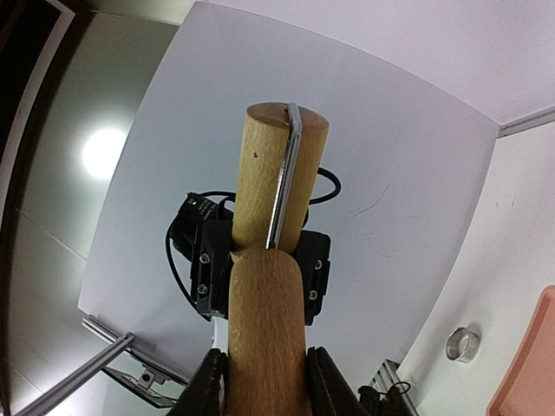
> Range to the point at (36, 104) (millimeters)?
1281 millimeters
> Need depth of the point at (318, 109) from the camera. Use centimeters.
73.2 centimeters
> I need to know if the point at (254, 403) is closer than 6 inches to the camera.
Yes
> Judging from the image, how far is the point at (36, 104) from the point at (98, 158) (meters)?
0.639 meters
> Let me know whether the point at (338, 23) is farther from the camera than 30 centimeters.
Yes
